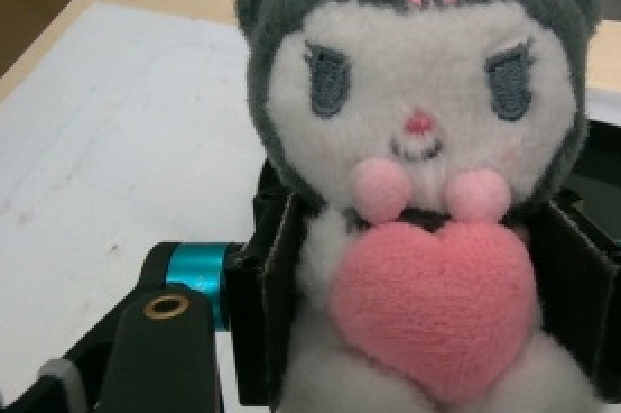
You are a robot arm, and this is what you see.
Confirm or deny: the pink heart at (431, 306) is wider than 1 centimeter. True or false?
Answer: true
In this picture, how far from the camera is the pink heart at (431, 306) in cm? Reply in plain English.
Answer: That's 6.8 centimeters.
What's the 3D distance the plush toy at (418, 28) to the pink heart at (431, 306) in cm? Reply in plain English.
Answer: 4.0 centimeters or so.
